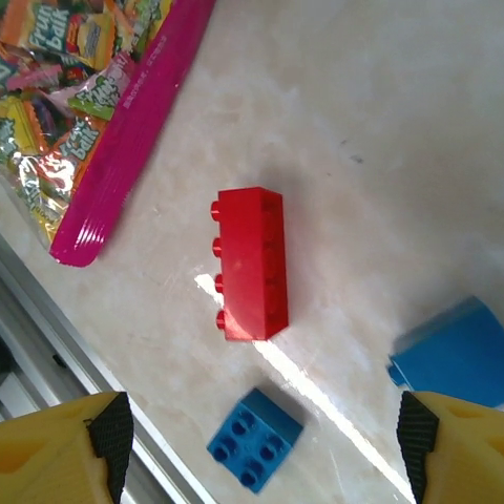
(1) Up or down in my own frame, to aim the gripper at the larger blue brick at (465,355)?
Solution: Down.
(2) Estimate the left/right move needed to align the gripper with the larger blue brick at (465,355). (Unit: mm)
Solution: 70 millimetres right.
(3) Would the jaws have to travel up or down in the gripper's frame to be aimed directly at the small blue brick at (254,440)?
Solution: Down.
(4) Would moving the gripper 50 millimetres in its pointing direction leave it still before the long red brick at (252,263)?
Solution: Yes.
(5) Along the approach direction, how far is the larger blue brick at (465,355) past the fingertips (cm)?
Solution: Roughly 4 centimetres.
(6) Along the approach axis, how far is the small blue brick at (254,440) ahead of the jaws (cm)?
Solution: Roughly 6 centimetres.
